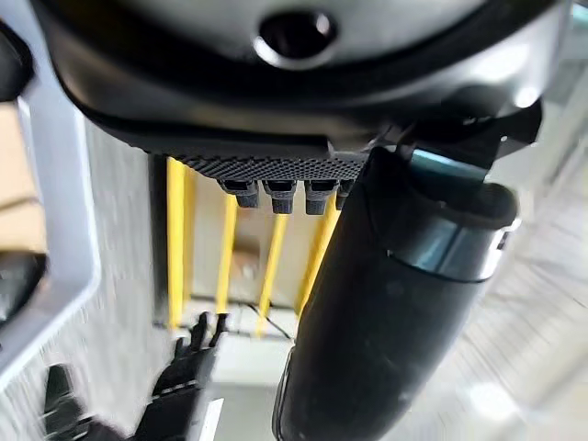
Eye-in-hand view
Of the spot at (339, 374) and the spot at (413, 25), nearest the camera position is the spot at (413, 25).
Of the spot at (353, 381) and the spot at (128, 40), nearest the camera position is the spot at (128, 40).
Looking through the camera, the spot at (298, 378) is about 9.2 cm away.
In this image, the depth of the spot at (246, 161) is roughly 7.8 cm.
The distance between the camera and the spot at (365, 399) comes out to 8.1 cm.
